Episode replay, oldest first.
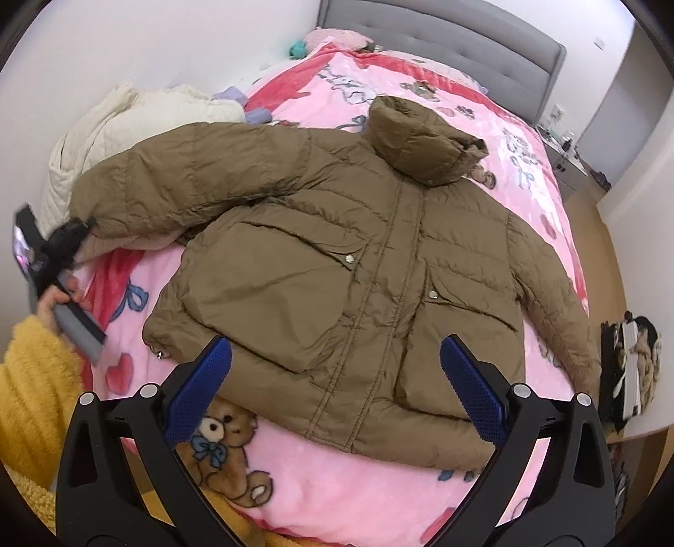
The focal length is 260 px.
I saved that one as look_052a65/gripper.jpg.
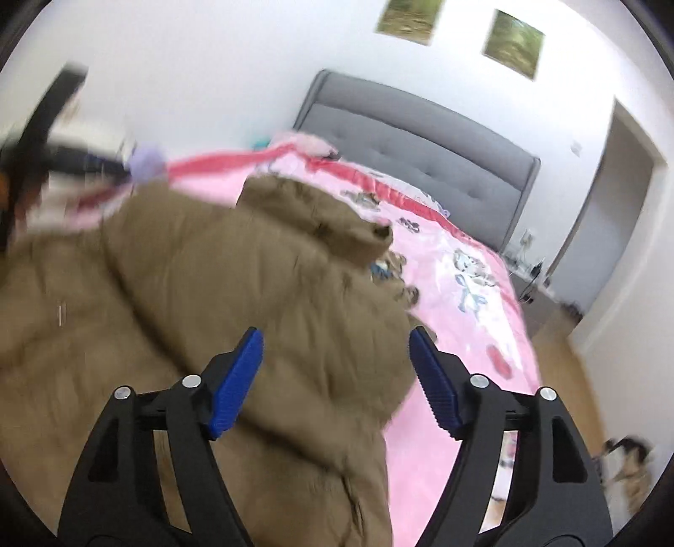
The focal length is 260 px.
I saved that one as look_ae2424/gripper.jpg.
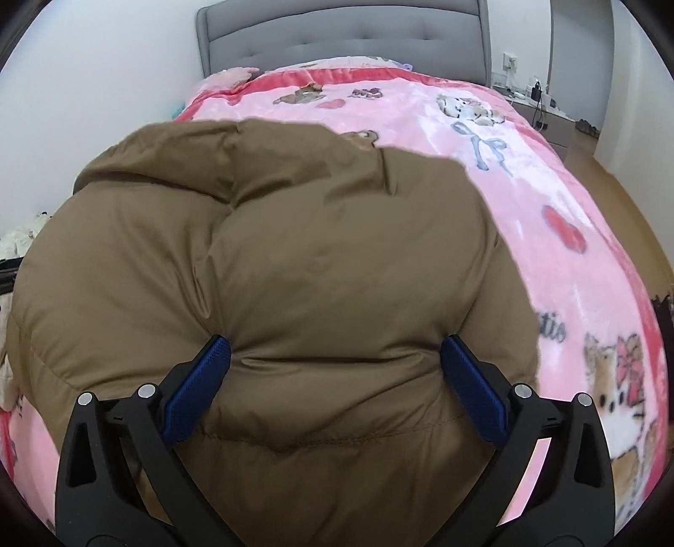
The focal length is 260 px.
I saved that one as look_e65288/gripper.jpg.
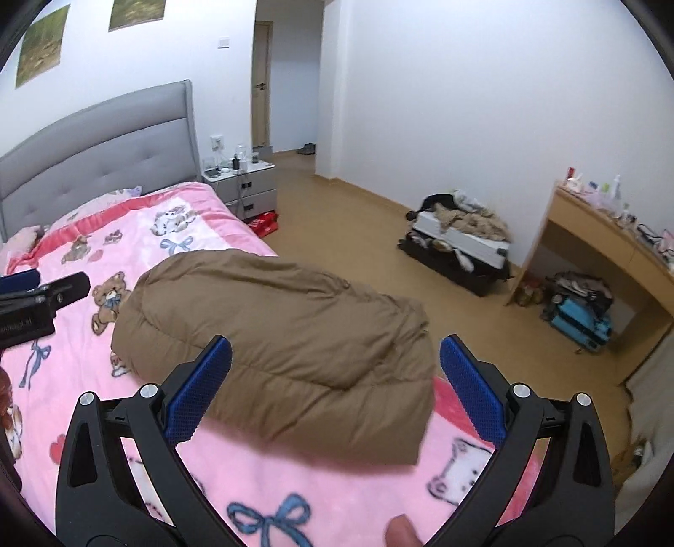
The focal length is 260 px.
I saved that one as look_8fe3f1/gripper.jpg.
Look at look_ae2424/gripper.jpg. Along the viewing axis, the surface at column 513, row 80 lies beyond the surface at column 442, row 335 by 61.8 centimetres.
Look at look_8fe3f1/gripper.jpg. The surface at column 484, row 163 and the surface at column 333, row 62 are 172.0 centimetres apart.
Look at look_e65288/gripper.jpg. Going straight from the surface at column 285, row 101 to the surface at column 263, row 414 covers 82.8 centimetres.
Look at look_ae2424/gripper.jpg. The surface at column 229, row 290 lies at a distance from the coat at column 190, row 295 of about 3.6 centimetres.
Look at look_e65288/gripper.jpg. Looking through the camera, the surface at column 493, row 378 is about 7.2 centimetres away.
